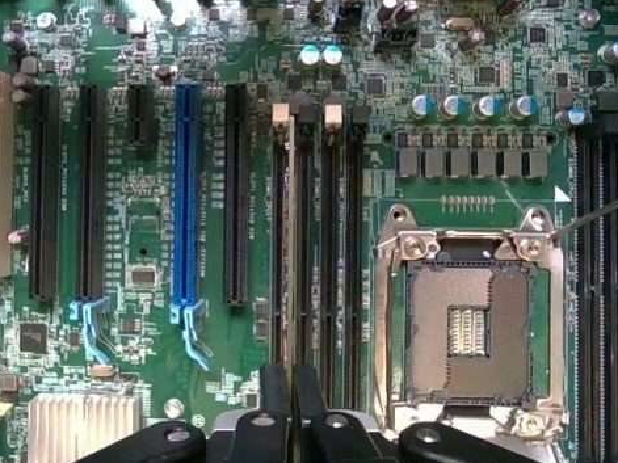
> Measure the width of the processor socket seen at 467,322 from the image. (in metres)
Approximately 0.048 m.
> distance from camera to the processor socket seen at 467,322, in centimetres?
21.1 cm or so.
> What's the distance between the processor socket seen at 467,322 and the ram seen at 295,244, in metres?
I get 0.077 m.
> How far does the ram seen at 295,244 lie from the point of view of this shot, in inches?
That's 8.5 in.
